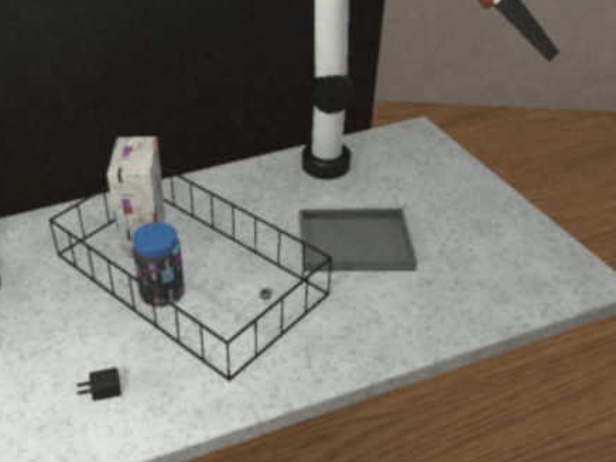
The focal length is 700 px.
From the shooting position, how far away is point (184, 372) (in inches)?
36.20

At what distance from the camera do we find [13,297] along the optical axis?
1009 millimetres

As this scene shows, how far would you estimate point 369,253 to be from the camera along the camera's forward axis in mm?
1118

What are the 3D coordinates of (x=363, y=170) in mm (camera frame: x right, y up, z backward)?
(99, 111, -1302)

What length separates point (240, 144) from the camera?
1.549m

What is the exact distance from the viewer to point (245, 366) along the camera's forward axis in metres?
0.927

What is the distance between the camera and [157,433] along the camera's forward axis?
845 millimetres

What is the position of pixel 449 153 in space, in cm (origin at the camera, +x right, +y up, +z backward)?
(26.1, 14.5, -135.4)

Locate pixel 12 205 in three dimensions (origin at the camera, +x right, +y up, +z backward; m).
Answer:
(-0.606, 0.052, -1.376)

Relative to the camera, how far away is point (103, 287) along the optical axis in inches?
40.44

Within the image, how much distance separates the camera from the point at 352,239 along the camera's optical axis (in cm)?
114.3

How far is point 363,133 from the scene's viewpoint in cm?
140.1
